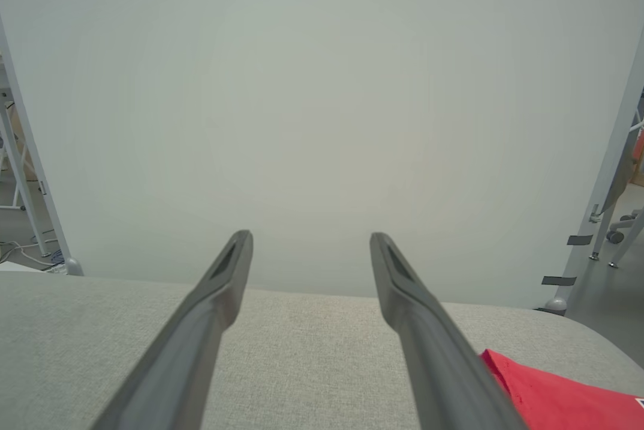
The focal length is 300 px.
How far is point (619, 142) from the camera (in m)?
0.479
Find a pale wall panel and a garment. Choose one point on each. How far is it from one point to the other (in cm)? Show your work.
Pale wall panel: at (301, 117), depth: about 55.4 cm
Garment: at (553, 396), depth: about 23.2 cm
Difference in the image plane: about 39.1 cm
Depth difference = 55.4 - 23.2 = 32.2 cm
Straight-line distance = sqrt(difference in the image plane^2 + depth difference^2) = sqrt(39.1^2 + 32.2^2) = 50.7 cm
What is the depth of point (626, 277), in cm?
120.8
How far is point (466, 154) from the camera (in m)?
0.529
